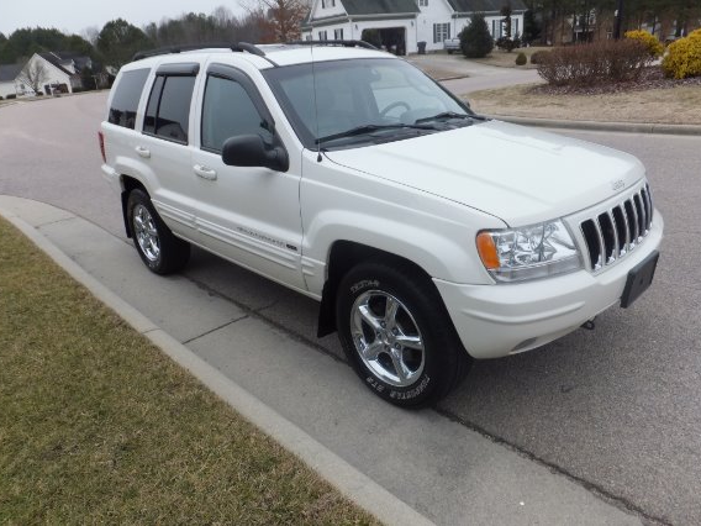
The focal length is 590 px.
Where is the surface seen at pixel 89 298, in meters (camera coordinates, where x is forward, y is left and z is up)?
(4.86, 2.13, -0.29)

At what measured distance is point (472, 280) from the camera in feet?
8.94

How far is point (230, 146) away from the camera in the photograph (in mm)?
3405

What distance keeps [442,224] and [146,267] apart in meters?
4.04

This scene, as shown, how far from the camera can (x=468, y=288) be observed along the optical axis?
274cm

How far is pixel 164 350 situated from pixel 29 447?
1.08 meters

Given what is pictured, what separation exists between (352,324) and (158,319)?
2009 millimetres

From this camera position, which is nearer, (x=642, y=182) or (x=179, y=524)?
(x=179, y=524)

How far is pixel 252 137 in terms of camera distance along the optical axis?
3453mm

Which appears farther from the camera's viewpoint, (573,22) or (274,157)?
(573,22)

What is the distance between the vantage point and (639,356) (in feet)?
11.9

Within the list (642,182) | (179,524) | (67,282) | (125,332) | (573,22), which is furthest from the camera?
(573,22)

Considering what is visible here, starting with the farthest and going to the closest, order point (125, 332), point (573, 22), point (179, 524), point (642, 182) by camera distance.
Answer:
1. point (573, 22)
2. point (125, 332)
3. point (642, 182)
4. point (179, 524)

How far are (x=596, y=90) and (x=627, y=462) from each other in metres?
14.2

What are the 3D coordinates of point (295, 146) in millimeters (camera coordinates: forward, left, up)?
(3497, 324, 689)

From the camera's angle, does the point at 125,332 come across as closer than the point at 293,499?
No

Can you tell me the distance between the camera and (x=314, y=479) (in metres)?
2.72

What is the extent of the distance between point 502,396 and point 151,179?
11.2 ft

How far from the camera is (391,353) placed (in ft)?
11.0

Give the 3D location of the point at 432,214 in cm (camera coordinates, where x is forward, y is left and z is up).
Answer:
(281, -39, 23)

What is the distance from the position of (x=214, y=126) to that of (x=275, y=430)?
2221 millimetres

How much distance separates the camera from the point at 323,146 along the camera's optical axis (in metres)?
3.50

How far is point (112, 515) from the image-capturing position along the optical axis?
8.58 feet
